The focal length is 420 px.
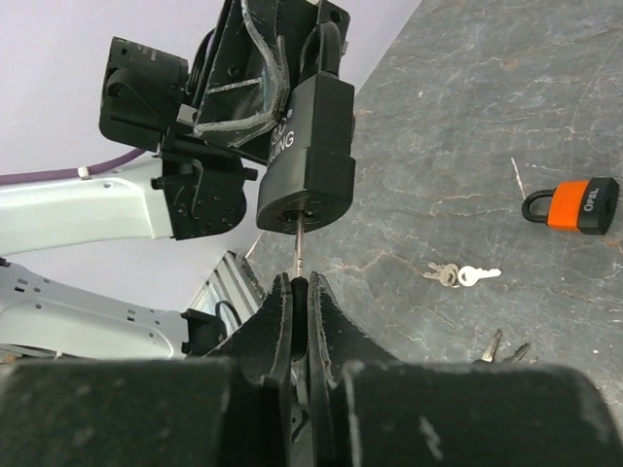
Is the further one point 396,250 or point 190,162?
point 396,250

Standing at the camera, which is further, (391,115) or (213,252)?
(213,252)

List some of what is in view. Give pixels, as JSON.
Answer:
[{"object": "key", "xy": [298, 238]}]

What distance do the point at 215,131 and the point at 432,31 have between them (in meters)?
0.54

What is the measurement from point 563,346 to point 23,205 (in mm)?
428

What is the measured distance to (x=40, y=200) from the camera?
0.31 m

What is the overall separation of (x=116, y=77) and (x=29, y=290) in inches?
8.81

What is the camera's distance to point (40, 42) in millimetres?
559

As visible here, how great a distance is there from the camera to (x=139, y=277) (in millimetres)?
766

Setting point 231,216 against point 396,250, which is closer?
point 231,216

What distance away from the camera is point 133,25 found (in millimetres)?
597

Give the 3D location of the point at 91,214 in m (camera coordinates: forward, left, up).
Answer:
(0.328, 0.173, 0.015)

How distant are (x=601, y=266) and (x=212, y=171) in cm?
31.7

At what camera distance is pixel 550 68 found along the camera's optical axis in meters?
0.45

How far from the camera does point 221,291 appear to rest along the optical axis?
77.1cm

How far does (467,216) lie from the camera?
44.6cm

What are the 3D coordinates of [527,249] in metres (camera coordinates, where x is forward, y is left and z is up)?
(0.384, -0.197, -0.015)

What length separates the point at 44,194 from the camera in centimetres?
31.4
